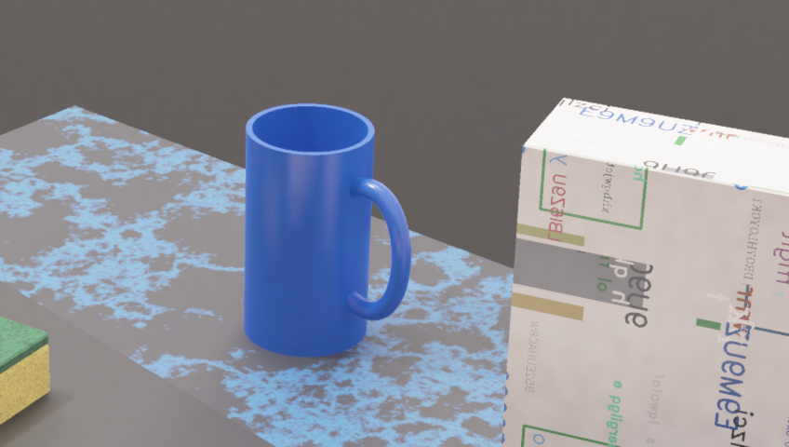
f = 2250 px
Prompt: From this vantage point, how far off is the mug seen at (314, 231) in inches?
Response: About 44.8 in

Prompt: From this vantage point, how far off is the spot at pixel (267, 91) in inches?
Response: About 140.5 in

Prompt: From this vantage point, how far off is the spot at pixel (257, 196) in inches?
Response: About 45.0 in

